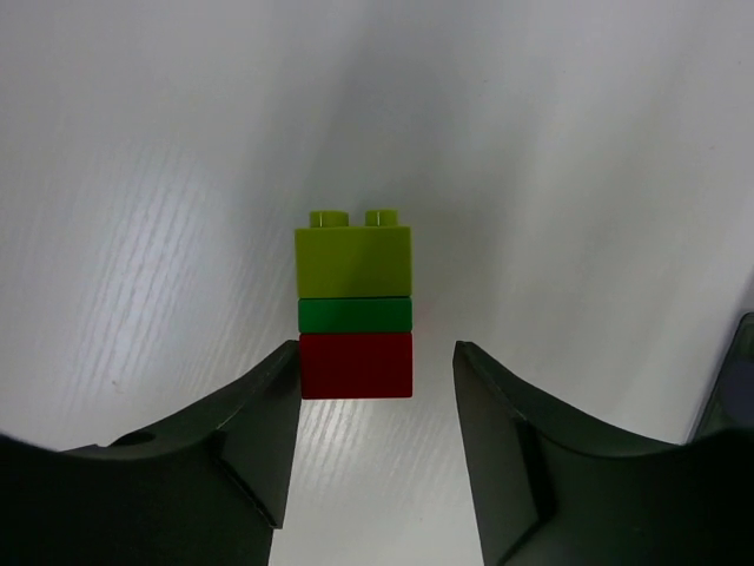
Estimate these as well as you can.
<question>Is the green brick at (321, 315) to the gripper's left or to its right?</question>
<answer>In this image, the green brick at (321, 315) sits on the gripper's left.</answer>
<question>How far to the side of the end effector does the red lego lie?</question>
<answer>Seen from the wrist camera, the red lego is offset from the fingertips by 0.9 centimeters left.</answer>
